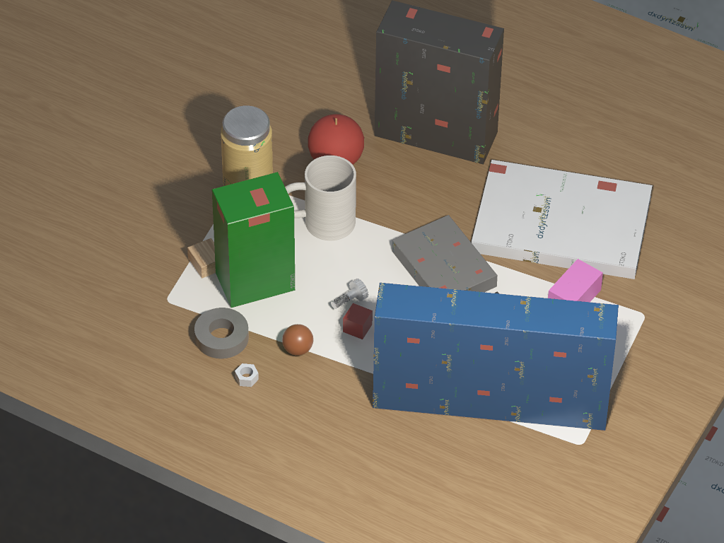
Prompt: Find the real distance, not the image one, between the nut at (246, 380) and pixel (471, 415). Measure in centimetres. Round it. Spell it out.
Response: Twenty-nine centimetres

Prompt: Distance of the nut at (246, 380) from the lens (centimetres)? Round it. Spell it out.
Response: Three hundred sixty-seven centimetres

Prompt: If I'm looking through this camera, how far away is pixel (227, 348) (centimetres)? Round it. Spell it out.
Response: Three hundred seventy centimetres

